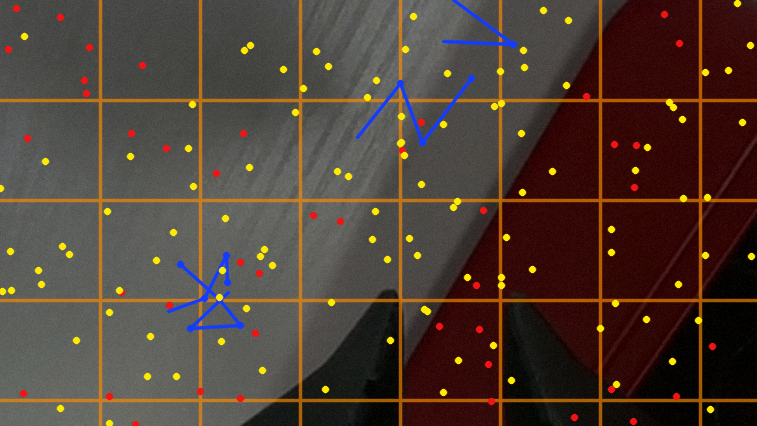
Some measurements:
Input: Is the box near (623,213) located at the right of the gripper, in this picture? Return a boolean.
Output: true
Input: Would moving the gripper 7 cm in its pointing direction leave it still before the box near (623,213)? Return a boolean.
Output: false
